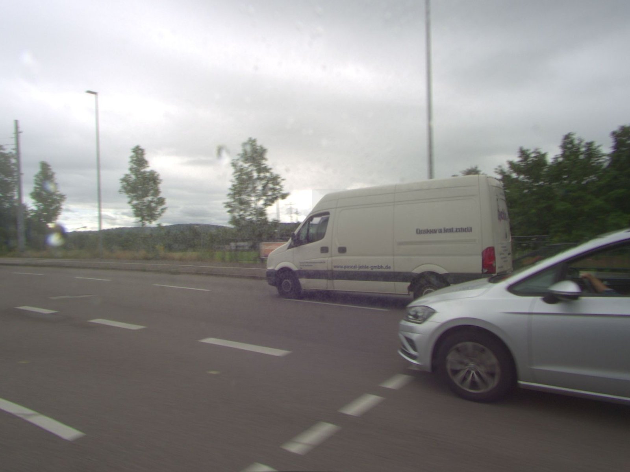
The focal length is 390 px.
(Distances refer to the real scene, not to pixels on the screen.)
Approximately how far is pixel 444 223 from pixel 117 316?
6.72 metres

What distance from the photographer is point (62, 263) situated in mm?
23456

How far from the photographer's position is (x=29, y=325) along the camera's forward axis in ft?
22.0

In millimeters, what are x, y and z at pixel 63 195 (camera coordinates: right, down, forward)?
(-22831, -3565, 33759)

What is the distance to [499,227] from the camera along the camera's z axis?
7.12m

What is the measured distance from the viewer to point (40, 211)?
1293 inches

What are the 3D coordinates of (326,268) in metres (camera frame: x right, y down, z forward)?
(0.26, 0.73, 9.17)

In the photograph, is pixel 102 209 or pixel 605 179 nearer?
pixel 102 209

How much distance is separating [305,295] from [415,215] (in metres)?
3.25

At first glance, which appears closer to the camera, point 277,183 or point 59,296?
point 59,296

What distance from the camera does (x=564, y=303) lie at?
10.6ft

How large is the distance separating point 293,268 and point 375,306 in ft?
7.73

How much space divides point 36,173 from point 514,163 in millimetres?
42973

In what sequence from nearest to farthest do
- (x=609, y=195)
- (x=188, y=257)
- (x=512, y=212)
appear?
(x=512, y=212) → (x=188, y=257) → (x=609, y=195)

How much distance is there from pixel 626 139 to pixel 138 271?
3921 centimetres

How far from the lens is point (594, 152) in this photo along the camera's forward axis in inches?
1442

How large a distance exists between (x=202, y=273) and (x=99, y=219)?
1670 cm

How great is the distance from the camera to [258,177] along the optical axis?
70.5 feet

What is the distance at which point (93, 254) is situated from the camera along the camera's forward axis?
29.3m

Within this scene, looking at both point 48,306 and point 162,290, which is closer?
point 48,306

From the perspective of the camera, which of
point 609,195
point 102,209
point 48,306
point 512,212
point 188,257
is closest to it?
point 512,212

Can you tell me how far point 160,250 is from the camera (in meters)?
25.5

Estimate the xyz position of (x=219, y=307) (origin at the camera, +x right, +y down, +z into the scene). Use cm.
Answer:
(-221, 158, 875)
